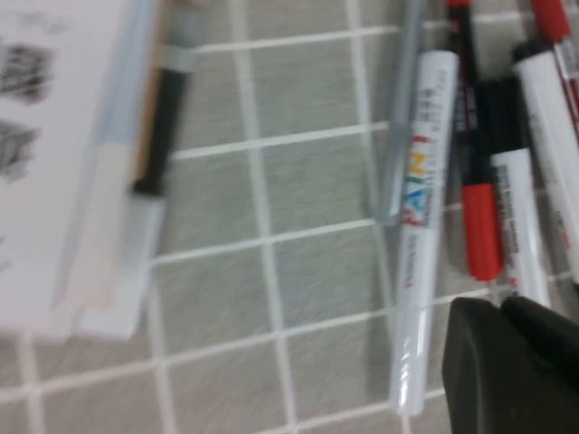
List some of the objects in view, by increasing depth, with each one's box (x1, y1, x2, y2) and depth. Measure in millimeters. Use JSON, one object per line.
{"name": "white paper", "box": [0, 0, 128, 334], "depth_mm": 193}
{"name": "white paint marker", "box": [390, 51, 459, 416], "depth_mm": 220}
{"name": "white paint marker", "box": [480, 76, 550, 307], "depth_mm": 225}
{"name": "white paint marker", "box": [515, 42, 579, 286], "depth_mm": 228}
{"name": "red and black marker", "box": [448, 0, 503, 281], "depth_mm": 228}
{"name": "grey pen", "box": [377, 0, 427, 226], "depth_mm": 233}
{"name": "red and black marker", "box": [532, 0, 579, 140], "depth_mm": 235}

